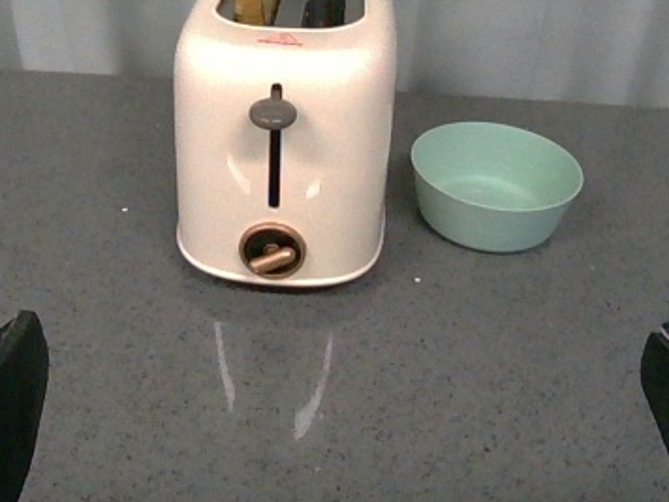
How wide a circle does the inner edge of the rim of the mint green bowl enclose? approx. 12.0 cm
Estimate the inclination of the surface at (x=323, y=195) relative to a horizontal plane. approx. 89 deg
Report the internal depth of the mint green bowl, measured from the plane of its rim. approx. 4.2 cm
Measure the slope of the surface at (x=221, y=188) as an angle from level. approx. 89 deg
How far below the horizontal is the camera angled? approx. 36 deg
